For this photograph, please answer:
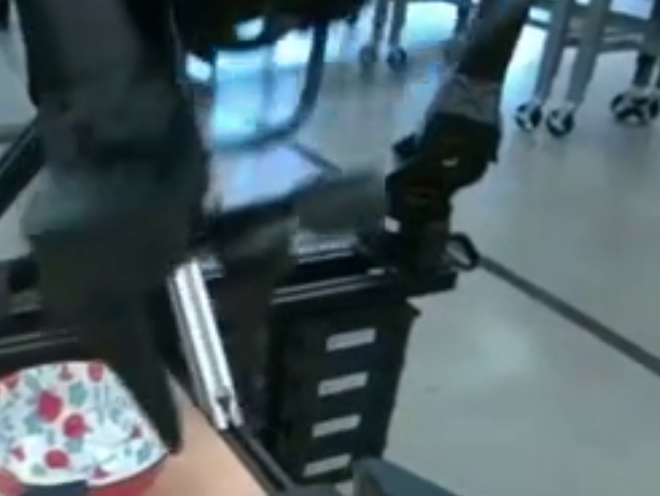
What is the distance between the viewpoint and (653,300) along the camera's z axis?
2682mm

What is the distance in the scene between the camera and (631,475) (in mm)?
1924

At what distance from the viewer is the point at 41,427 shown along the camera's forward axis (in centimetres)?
48.9

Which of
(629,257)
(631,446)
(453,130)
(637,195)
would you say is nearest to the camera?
(453,130)

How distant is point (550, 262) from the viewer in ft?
9.319

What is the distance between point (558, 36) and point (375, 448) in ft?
11.988

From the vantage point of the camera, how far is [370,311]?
2.389ft

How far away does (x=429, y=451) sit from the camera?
6.260 ft

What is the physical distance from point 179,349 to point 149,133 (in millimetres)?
295

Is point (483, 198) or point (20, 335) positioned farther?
point (483, 198)

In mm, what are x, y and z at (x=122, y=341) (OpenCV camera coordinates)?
(-83, 37, 340)

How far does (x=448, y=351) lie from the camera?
2.304 meters

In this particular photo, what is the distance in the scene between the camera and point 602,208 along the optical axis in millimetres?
3325

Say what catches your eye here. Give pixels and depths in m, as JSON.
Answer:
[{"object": "speckled mini bowl", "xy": [68, 432], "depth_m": 0.496}]

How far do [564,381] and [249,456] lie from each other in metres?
1.812

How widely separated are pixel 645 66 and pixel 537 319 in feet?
7.442

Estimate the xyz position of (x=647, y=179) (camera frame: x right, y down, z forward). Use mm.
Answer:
(1153, -242, 3646)

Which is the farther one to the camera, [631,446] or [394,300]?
[631,446]
